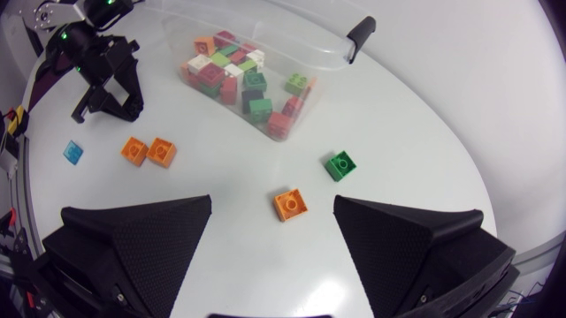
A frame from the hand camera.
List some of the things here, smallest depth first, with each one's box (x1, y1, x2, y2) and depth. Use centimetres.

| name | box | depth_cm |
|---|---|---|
| clear plastic container | [151, 0, 375, 141] | 17.6 |
| lime green toy brick | [285, 73, 307, 96] | 17.8 |
| red toy brick | [214, 31, 235, 49] | 18.5 |
| green toy brick | [218, 45, 238, 57] | 19.5 |
| green toy brick | [238, 59, 257, 74] | 19.6 |
| orange toy brick | [194, 37, 215, 57] | 20.7 |
| red toy brick | [282, 95, 303, 118] | 20.9 |
| lime green toy brick | [210, 52, 231, 67] | 21.6 |
| green toy brick | [243, 72, 267, 92] | 21.7 |
| orange toy brick | [121, 137, 149, 167] | 23.7 |
| orange toy brick | [274, 189, 308, 222] | 24.1 |
| orange toy brick | [146, 138, 176, 168] | 25.0 |
| white toy brick | [187, 55, 211, 74] | 25.0 |
| red toy brick | [197, 63, 225, 87] | 25.4 |
| green toy brick | [249, 99, 272, 123] | 25.6 |
| red toy brick | [268, 112, 294, 139] | 25.8 |
| red toy brick | [220, 77, 237, 105] | 25.9 |
| green toy brick | [325, 151, 356, 182] | 26.8 |
| green toy brick | [200, 82, 222, 98] | 29.8 |

